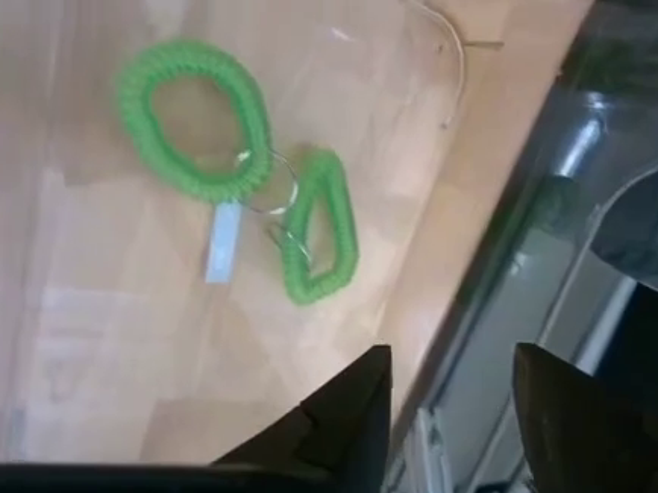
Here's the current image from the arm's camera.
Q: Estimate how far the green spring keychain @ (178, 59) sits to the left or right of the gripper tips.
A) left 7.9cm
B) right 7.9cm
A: A)
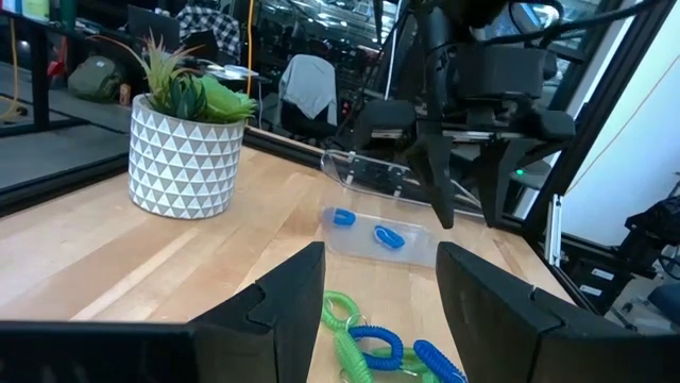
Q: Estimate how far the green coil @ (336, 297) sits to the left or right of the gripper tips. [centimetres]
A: Left 1.8cm.
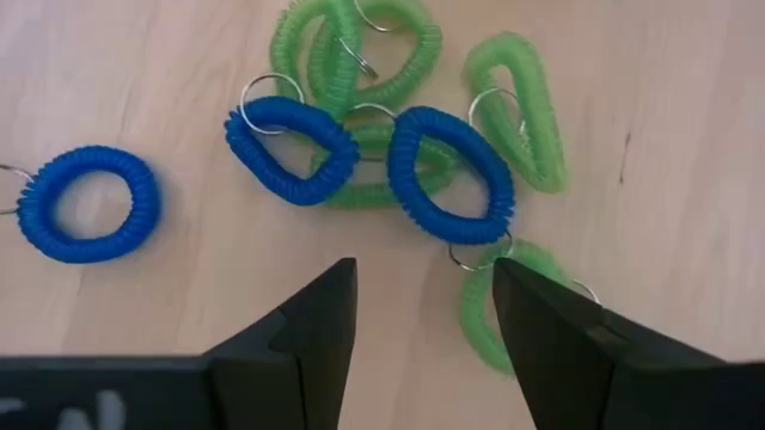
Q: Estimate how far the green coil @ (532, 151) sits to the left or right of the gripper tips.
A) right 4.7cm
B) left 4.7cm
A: A)
